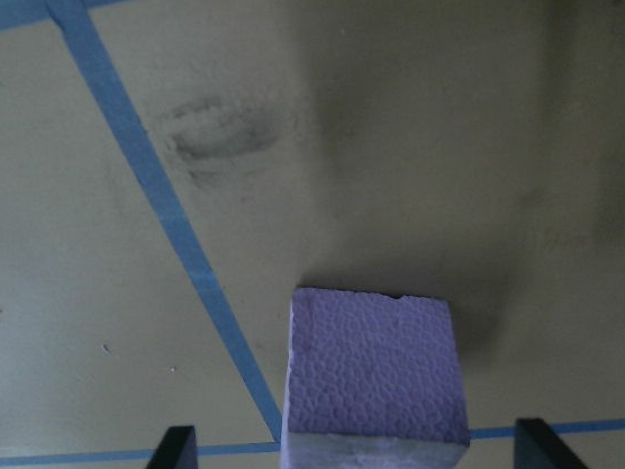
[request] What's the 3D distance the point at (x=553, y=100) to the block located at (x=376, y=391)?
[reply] Estimated: 3.9 inches.
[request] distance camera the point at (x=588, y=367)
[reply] Estimated at 8.7 inches.
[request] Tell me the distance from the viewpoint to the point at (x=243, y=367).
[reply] I'd estimate 9.2 inches.
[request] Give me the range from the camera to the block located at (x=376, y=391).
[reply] 6.4 inches from the camera.
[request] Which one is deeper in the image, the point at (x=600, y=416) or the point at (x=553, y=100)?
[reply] Probably the point at (x=600, y=416).
